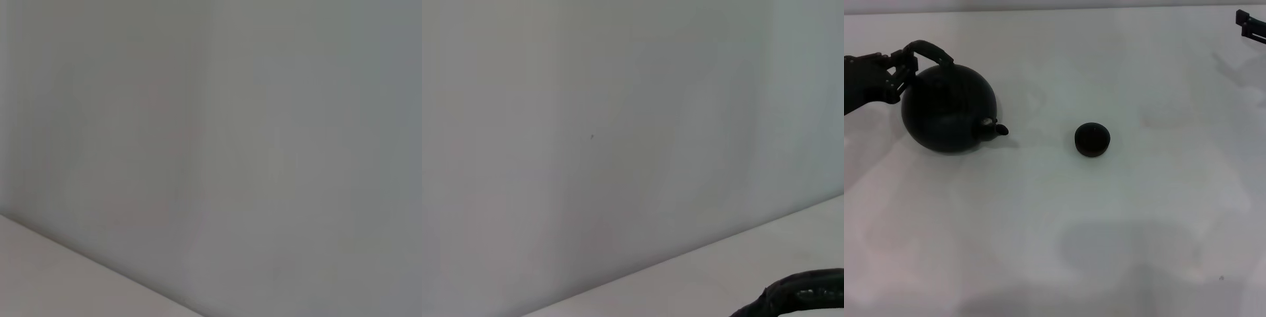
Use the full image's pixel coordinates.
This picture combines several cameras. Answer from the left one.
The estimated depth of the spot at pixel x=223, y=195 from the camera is 0.399 metres.
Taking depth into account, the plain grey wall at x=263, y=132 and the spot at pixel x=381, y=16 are 0.130 metres apart.
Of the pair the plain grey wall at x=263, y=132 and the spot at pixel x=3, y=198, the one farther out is the spot at pixel x=3, y=198.
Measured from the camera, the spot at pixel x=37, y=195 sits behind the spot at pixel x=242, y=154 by 0.154 metres.
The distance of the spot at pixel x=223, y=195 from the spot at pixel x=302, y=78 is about 0.138 metres.
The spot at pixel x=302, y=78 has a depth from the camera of 0.336 metres.
